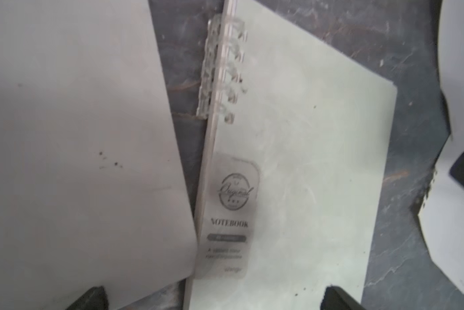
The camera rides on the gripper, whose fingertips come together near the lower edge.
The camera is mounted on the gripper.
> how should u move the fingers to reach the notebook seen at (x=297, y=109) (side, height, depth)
right by 5.2 cm, up by 6.1 cm, forward by 7.1 cm
